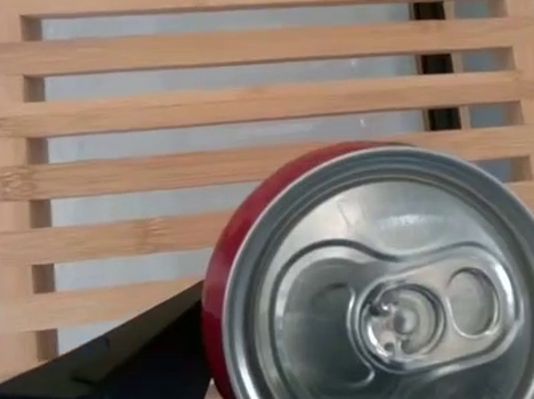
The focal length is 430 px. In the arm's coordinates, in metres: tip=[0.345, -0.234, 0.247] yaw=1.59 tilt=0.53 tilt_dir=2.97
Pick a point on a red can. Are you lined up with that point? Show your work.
Red can: pixel (392, 311)
Going straight down, the gripper lands at: (372, 303)
Error right in the image ≈ -0.003 m
Error up in the image ≈ -0.001 m
Image right, in the arm's axes = (cos(yaw), sin(yaw)) = (cos(1.59), sin(1.59)) = (-0.019, 1.000)
Image up, in the arm's axes = (-sin(yaw), cos(yaw)) = (-1.000, -0.019)
Move = error right × image right + error up × image up = -0.003 × (-0.019, 1.000) + (-0.001) × (-1.000, -0.019) = (0.001, -0.003) m
New position = tip + move = (0.345, -0.234) + (0.001, -0.003) = (0.346, -0.237) m
Distance to move = √(0.001² + (-0.003)²) = 0.003 m
Lined up (within 0.02 m)? 0.003 < 0.02, so yes
